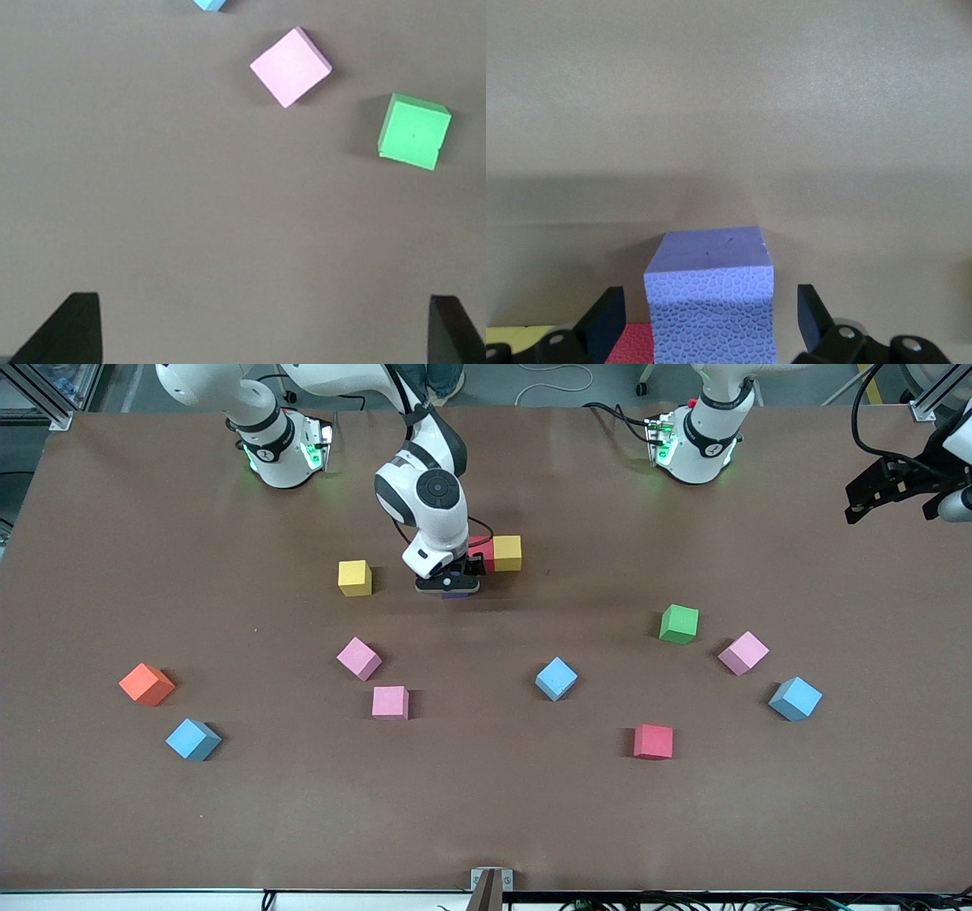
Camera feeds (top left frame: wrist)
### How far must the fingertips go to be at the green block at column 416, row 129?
441 mm

